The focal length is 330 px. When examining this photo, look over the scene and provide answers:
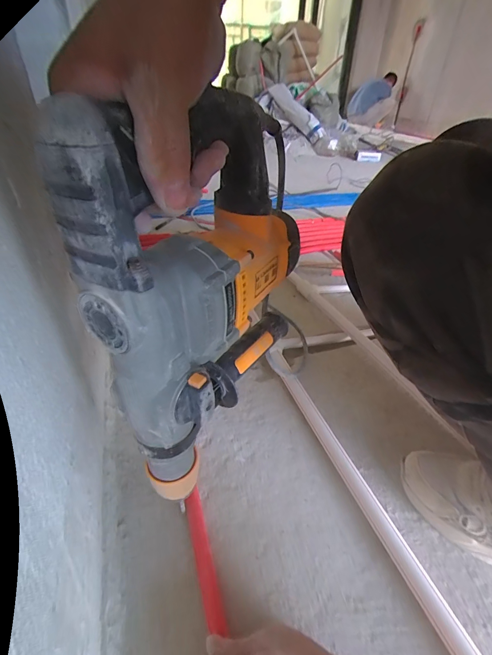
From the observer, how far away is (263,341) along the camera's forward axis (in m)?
0.395

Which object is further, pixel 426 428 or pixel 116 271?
pixel 426 428

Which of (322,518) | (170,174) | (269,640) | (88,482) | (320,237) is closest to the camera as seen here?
(170,174)

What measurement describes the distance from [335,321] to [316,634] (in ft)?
1.965

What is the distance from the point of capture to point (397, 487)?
47.4 centimetres

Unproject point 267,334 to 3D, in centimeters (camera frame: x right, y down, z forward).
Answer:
(2.6, 0.8, 40.1)

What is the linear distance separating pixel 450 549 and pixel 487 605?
5.6 centimetres

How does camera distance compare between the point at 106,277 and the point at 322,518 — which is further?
the point at 322,518

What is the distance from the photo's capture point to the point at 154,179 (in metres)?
0.175

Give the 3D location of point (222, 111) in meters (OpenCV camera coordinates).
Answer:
(-0.016, -0.142, 0.216)

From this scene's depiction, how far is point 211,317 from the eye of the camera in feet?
0.832

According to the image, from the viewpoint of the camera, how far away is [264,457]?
0.514 metres

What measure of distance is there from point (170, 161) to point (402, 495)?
1.667 feet

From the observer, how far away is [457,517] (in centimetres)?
40.3

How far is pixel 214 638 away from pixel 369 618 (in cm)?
17.1

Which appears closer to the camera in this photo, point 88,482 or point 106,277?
point 106,277

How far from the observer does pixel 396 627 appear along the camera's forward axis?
351 mm

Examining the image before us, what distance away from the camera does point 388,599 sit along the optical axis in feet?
1.213

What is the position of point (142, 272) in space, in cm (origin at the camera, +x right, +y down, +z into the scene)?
(-5.6, -3.0, 17.8)

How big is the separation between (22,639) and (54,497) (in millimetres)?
94

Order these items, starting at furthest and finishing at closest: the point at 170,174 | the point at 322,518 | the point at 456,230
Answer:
the point at 322,518, the point at 456,230, the point at 170,174

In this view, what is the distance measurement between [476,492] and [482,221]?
0.367 metres

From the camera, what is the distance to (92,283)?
0.190 meters
